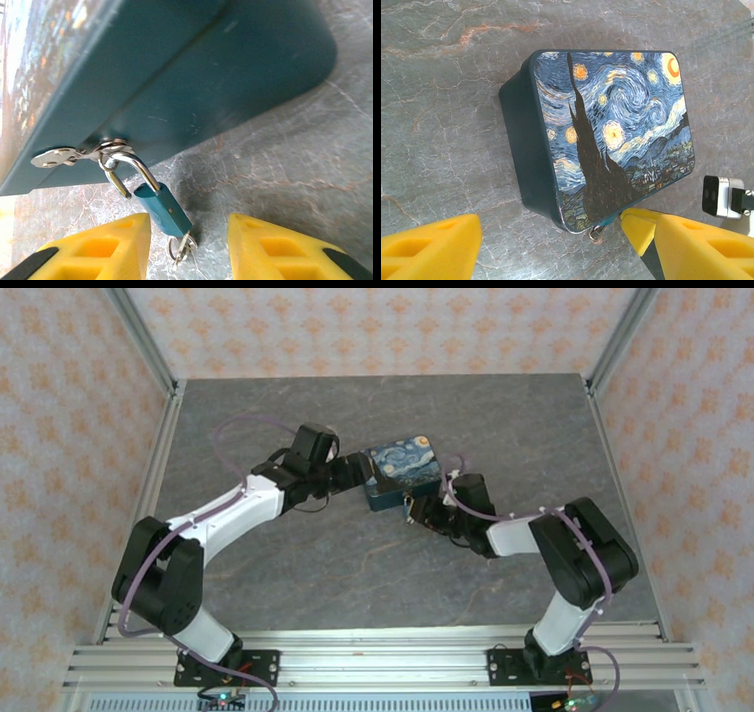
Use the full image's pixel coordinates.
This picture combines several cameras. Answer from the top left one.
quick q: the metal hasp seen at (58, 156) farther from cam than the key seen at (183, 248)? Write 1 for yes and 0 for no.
0
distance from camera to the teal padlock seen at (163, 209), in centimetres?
The depth is 10.1 cm.
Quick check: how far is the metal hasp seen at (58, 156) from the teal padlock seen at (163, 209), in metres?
0.048 m or so.
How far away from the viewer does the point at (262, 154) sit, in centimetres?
I'd estimate 9.4 cm.
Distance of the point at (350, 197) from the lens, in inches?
It's roughly 2.8 in from the lens.
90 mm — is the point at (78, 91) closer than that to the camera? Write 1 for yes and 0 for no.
1
